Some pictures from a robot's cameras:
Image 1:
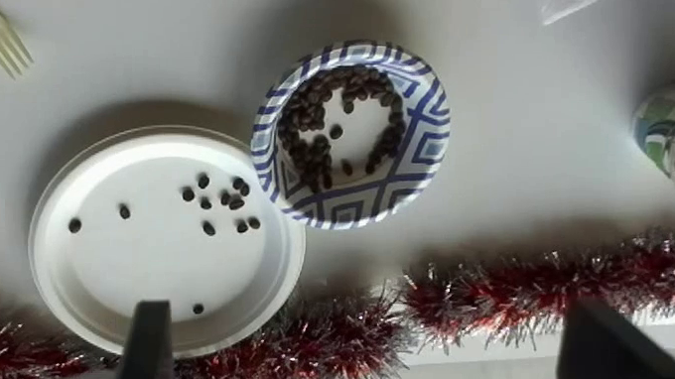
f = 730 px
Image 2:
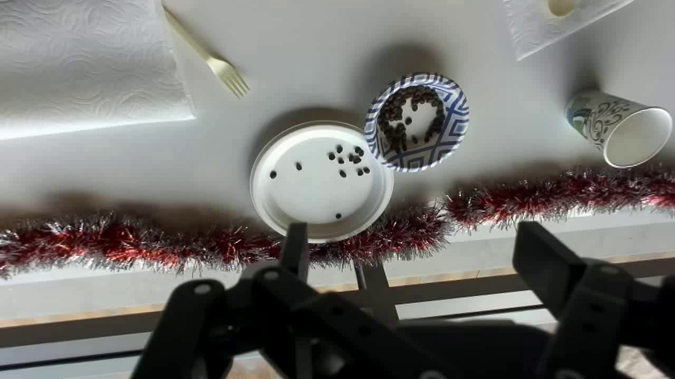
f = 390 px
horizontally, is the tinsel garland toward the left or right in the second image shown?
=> Left
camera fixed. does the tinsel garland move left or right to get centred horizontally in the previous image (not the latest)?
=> Left
